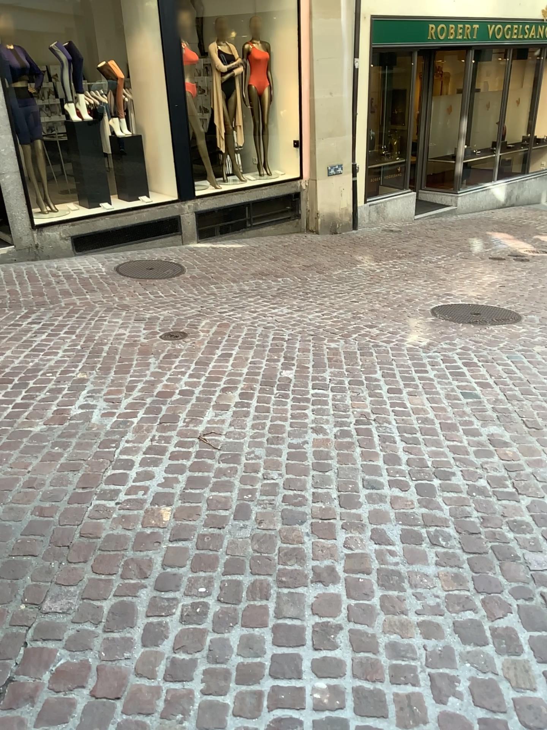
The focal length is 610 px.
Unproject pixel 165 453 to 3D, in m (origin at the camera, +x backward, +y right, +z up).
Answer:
(-2.71, -0.49, -0.41)

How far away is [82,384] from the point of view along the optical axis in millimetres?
3391

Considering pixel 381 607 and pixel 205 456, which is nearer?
pixel 381 607

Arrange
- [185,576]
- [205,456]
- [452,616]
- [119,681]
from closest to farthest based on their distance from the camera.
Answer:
[119,681]
[452,616]
[185,576]
[205,456]

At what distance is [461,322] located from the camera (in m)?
4.56

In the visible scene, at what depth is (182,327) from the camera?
173 inches

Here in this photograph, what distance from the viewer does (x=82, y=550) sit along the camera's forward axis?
7.00 ft

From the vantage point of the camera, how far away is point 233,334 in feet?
14.0

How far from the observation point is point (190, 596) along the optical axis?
194 cm

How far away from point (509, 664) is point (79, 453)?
188cm

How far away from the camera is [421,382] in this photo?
3506 mm

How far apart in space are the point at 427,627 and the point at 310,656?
37 cm

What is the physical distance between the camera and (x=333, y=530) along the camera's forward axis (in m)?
2.24

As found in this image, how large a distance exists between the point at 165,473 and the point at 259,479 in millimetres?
400

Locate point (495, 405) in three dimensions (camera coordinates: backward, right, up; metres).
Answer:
(-3.22, 1.17, -0.22)

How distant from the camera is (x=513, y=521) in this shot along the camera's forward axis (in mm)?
2293

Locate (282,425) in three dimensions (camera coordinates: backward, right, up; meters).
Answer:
(-2.99, 0.04, -0.31)

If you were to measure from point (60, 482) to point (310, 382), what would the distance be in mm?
1516

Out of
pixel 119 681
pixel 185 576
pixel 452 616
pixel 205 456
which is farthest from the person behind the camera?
pixel 205 456

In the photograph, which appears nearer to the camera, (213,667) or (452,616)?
(213,667)

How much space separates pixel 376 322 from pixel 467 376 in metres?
1.11

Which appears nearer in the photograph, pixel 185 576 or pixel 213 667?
pixel 213 667

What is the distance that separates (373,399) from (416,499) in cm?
93
